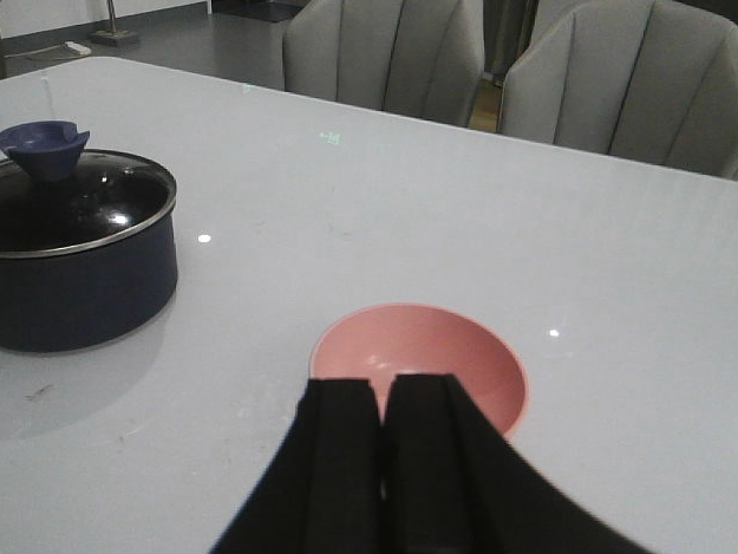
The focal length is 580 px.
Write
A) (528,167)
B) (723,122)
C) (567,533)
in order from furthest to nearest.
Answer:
(723,122) > (528,167) > (567,533)

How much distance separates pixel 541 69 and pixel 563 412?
3.118 ft

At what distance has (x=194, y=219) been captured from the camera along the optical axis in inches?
23.55

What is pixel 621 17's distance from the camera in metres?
1.171

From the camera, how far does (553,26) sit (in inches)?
46.57

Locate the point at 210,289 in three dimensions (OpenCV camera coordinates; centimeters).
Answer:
(-13.6, 1.1, 50.1)

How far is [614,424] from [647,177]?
0.487m

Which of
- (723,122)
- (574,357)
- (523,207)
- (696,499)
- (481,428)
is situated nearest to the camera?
(481,428)

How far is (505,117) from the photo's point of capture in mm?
1200

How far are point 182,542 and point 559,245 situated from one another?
17.98 inches

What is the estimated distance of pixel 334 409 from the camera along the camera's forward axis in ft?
0.316

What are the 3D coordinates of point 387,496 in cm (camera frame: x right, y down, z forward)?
(0.3, 3.1, 8.4)

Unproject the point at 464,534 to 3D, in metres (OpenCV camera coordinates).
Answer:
(0.012, 0.031, 0.073)

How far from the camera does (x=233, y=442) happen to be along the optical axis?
37.3 centimetres

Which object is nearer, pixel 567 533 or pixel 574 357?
pixel 567 533

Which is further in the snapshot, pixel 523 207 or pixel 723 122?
pixel 723 122

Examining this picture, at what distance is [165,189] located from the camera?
46.2cm

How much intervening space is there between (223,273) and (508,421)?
0.291 metres

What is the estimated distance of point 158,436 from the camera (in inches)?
14.64

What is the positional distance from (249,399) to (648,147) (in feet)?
3.558

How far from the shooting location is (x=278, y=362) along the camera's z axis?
435mm

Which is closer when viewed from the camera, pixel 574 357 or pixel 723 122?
pixel 574 357

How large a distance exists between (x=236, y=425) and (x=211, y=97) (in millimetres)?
685
